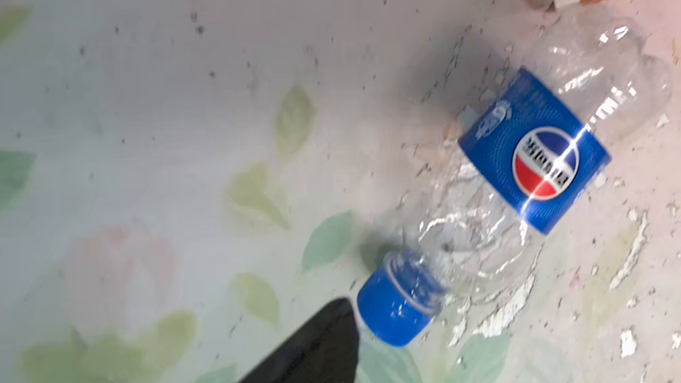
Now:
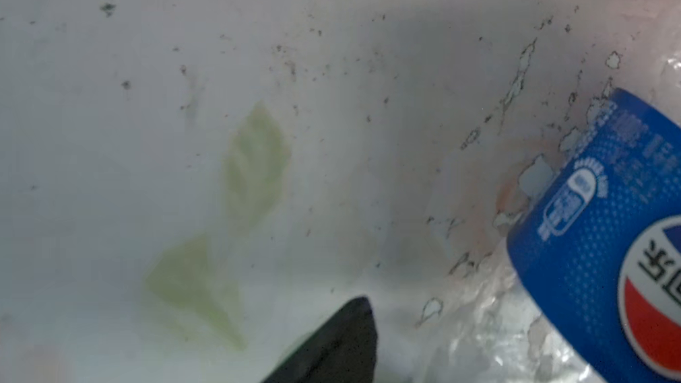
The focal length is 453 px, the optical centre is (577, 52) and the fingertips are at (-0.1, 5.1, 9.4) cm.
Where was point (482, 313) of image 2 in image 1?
[437, 197]
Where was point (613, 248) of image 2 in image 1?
[512, 141]
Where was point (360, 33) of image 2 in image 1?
[357, 38]
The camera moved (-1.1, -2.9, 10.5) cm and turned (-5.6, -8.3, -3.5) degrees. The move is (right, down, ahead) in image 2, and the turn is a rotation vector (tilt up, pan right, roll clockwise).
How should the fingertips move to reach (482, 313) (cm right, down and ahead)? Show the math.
Match in image 1: (437, 197)
Lens distortion: small
Without the rotation = (437, 197) rotated by (5.6, 8.3, 3.5) degrees = (502, 139)
Parallax in y = 139 − 313 = -174 px
Pixels from centre = 139 − 52 = 87 px
Depth = (focal length × move down − pixels from centre × move ahead) ÷ parallax = (453 × (-2.9) − 87 × 10.5) ÷ (-174) = (-1313.7 − 913.5) ÷ (-174) = -2227.2 ÷ (-174) = 12.8 cm
Right of the camera ≈ -2.7 cm
Down from the camera ≈ 6.8 cm
Offset = (right, down, depth) − fingertips = (-2.7, 6.8, 12.8) − (-0.1, 5.1, 9.4) = (-2.6, 1.7, 3.4) cm
Between the fingers? no
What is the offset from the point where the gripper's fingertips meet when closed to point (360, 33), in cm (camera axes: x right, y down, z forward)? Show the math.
Match in image 1: (357, 38)
Lens distortion: small
Without the rotation = (357, 38) rotated by (5.6, 8.3, 3.5) degrees = (434, -15)
Parallax in x = 434 − 360 = 74 px
Pixels from centre = 434 − 577 = -143 px
Depth = (focal length × move right − pixels from centre × move ahead) ÷ parallax = (453 × (-1.1) − (-143) × 10.5) ÷ 74 = (-498.3 − (-1501.5)) ÷ 74 = 1003.2 ÷ 74 = 13.6 cm
Right of the camera = (x − centre x) × depth ÷ focal length = (360 − 577) × 13.6 ÷ 453 = -6.5 cm
Down from the camera = (y − centre y) × depth ÷ focal length = (33 − 52) × 13.6 ÷ 453 = -0.6 cm
Offset = (right, down, depth) − fingertips = (-6.5, -0.6, 13.6) − (-0.1, 5.1, 9.4) = (-6.4, -5.7, 4.2) cm
Between the fingers? no
